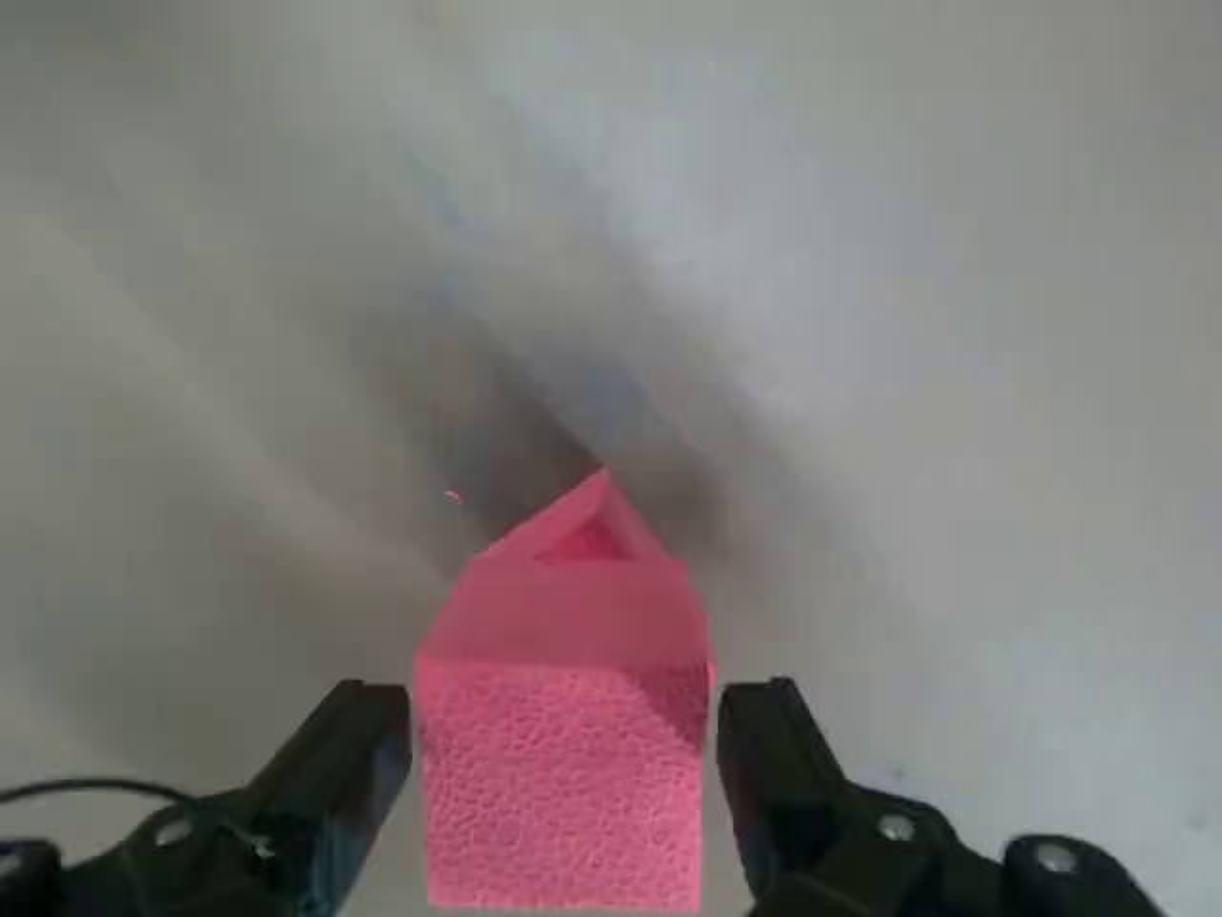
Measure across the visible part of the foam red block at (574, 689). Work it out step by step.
Physical size ≈ 5.9 cm
Edge pixels: (414, 686), (708, 693)
Size in pixels = √((708 - 414)² + (693 - 686)²) = 294 px
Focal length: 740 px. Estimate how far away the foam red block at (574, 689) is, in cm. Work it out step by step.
Distance = focal length · physical size / size in pixels = 740 · 5.9 / 294 = 14.9 cm
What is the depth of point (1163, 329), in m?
0.25
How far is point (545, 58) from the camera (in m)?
0.23
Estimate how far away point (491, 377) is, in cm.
25.6
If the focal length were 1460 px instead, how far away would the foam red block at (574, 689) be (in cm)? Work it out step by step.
Distance = focal length · physical size / size in pixels = 1460 · 5.9 / 294 = 29.3 cm
